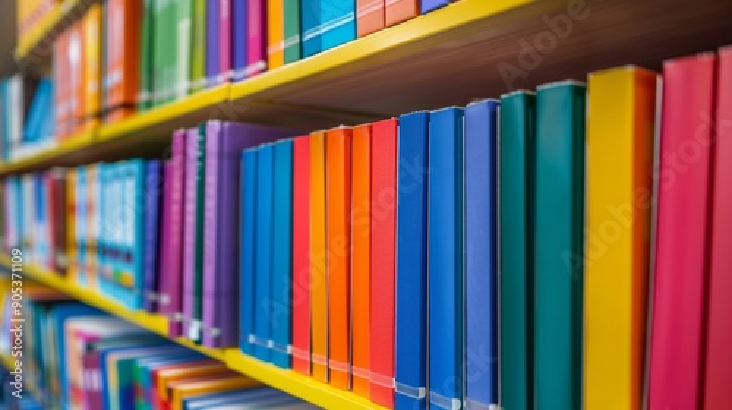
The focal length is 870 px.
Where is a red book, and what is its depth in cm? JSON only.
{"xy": [302, 255], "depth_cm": 86.5}
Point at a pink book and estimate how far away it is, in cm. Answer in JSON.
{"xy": [173, 237], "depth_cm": 105.7}
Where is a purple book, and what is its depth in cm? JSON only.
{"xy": [224, 224], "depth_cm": 96.3}
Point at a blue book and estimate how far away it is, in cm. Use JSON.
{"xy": [283, 251], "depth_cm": 88.8}
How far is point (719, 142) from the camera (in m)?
0.598
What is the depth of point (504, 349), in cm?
68.8
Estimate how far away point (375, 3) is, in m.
0.793
